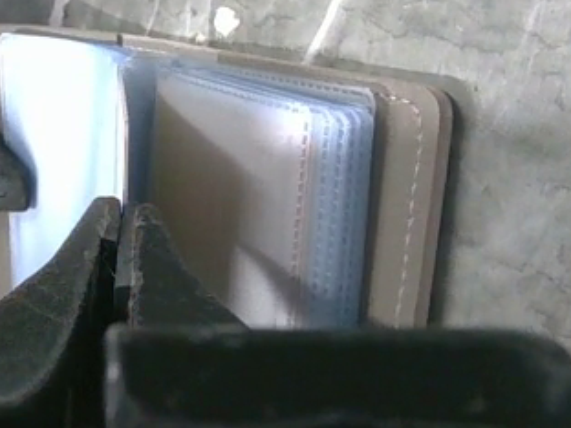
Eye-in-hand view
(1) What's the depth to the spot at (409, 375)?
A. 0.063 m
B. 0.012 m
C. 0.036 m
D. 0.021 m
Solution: C
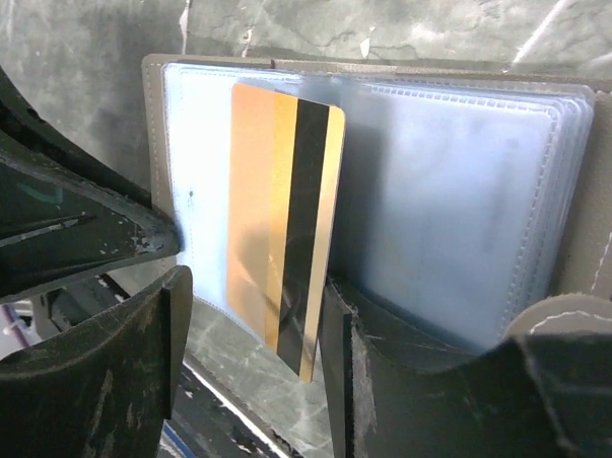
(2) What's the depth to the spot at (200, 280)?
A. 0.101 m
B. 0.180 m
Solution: B
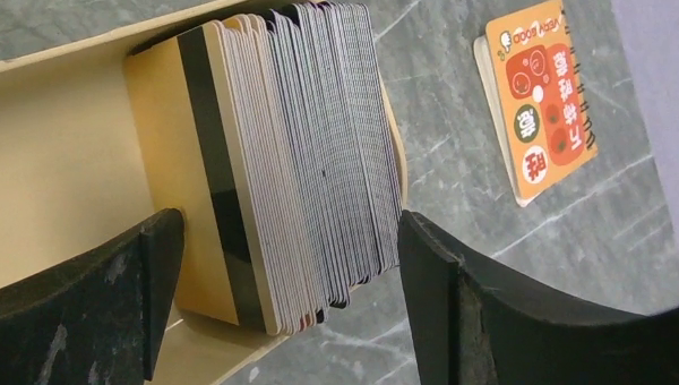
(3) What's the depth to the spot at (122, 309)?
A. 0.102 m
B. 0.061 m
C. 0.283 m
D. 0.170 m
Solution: A
